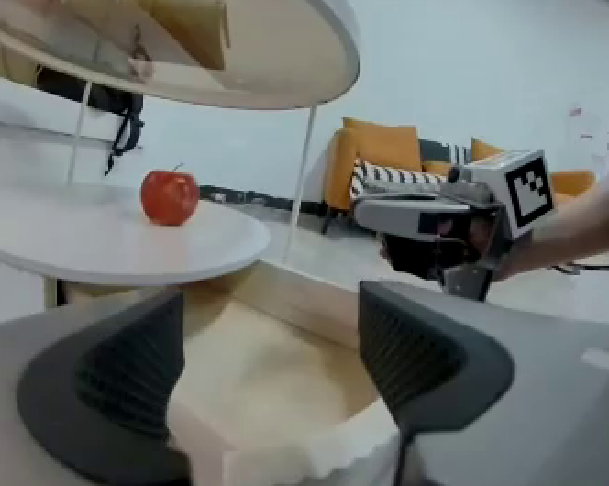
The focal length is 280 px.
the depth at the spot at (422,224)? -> Roughly 24.5 cm from the viewpoint.
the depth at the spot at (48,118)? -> Roughly 48.1 cm from the viewpoint.
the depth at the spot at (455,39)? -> Roughly 171.6 cm from the viewpoint.
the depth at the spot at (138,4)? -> Roughly 20.5 cm from the viewpoint.
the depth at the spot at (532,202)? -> Roughly 22.1 cm from the viewpoint.
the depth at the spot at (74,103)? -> Roughly 54.1 cm from the viewpoint.
